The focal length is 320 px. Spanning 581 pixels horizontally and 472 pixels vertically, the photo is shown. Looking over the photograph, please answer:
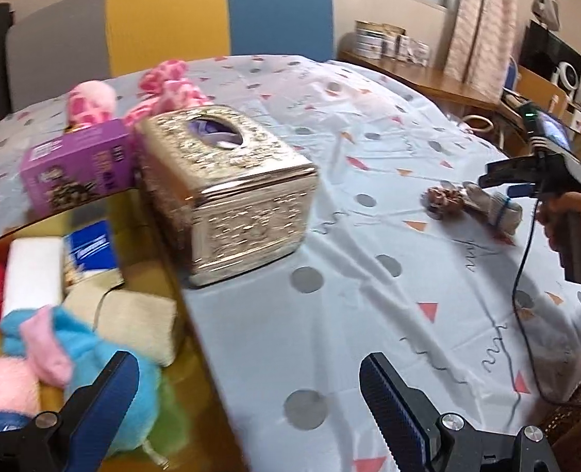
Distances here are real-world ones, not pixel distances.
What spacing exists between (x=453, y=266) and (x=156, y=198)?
0.32 meters

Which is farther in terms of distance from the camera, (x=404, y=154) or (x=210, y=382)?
(x=404, y=154)

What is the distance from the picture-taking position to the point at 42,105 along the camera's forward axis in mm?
635

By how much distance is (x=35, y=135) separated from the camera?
0.47 metres

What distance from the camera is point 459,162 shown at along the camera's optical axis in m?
0.55

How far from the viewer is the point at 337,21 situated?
1.18m

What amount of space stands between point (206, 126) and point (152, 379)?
0.23 m

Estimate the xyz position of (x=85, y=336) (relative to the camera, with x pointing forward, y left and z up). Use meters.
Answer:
(0.160, 0.128, -0.061)

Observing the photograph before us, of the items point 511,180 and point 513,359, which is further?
point 511,180

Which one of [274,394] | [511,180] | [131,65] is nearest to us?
[274,394]

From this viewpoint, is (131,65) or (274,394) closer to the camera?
(274,394)

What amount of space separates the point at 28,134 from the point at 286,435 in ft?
2.36

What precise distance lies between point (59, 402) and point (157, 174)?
20.0cm

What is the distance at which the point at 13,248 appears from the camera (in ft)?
0.71

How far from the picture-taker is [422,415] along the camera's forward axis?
0.232ft

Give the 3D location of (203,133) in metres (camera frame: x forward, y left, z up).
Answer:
(0.271, 0.076, 0.095)

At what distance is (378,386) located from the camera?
0.299ft

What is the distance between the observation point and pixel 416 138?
57.0 cm

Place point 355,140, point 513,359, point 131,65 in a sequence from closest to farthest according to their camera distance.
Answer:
point 513,359, point 355,140, point 131,65

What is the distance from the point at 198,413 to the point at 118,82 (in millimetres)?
776

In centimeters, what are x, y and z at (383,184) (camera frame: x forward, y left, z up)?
(44.3, -13.6, 7.6)

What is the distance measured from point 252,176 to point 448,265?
24.6cm

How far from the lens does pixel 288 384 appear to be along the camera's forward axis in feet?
0.69
